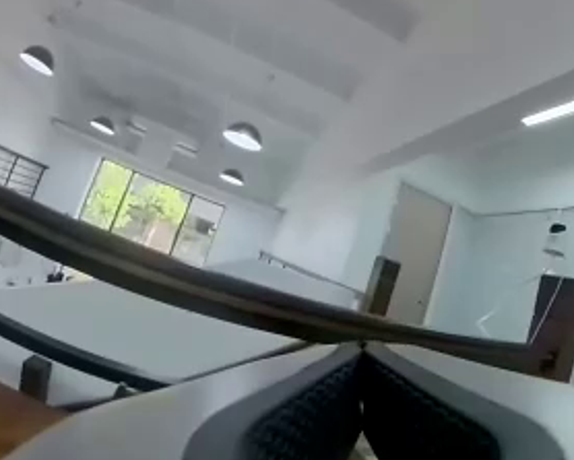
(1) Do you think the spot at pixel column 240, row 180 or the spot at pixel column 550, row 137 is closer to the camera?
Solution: The spot at pixel column 550, row 137.
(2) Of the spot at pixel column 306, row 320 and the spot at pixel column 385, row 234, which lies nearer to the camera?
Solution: The spot at pixel column 306, row 320.
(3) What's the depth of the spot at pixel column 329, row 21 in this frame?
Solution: Roughly 305 cm.
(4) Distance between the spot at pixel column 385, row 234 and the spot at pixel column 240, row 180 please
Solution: Roughly 384 cm.
